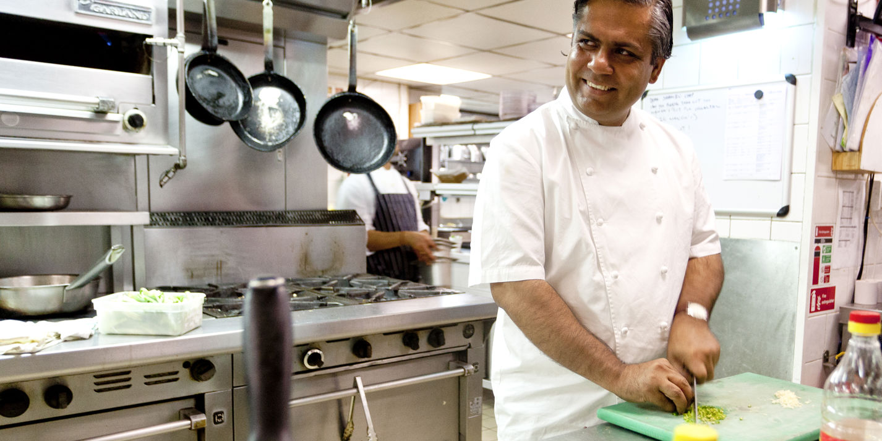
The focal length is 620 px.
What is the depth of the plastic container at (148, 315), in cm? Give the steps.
Edges: (96, 312), (203, 314)
Actual span ≈ 30.1 cm
Span in pixels = √((203 - 96)² + (314 - 312)²) = 107 px
Distance from the camera = focal length · actual span / span in pixels = 620 · 30.1 / 107 = 174.4 cm
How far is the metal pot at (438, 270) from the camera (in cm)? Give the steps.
Edges: (419, 272), (452, 272)
Actual span ≈ 20.1 cm
Span in pixels = 452 - 419 = 33 px
Distance from the camera = focal length · actual span / span in pixels = 620 · 20.1 / 33 = 377.6 cm
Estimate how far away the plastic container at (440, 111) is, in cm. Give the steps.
Edges: (420, 109), (459, 109)
Actual span ≈ 26.7 cm
Span in pixels = 459 - 420 = 39 px
Distance from the camera = focal length · actual span / span in pixels = 620 · 26.7 / 39 = 424.5 cm
